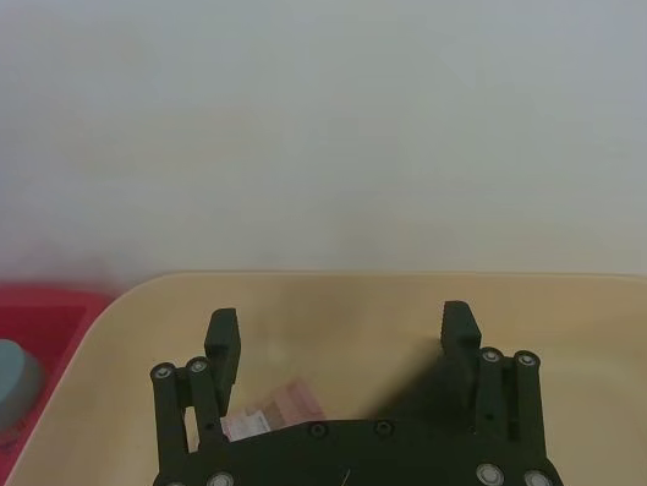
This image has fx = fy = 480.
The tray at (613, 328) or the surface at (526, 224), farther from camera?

the tray at (613, 328)

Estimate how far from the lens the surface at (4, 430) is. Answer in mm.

264 mm

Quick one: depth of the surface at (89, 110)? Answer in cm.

22.8 cm

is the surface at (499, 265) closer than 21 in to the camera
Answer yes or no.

yes

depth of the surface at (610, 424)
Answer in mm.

289 mm

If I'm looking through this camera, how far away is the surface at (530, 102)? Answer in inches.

7.8 in

